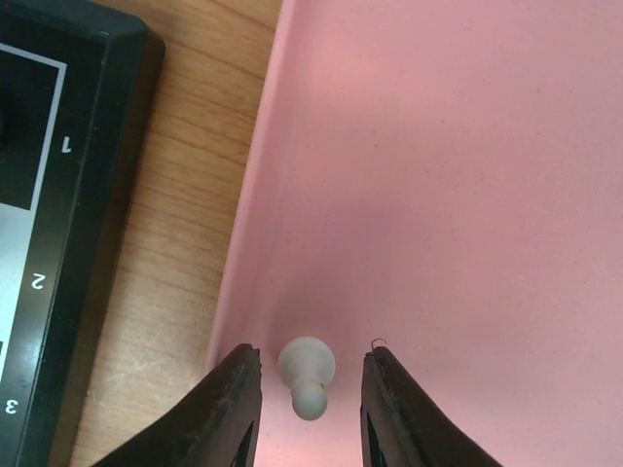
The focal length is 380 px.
Question: What's the z-distance of the cream pawn from the camera?
Answer: It's roughly 9.1 centimeters from the lens.

Question: At which pixel can you see the pink tray, and how far away, in cm?
Answer: (467, 175), 10.3 centimeters

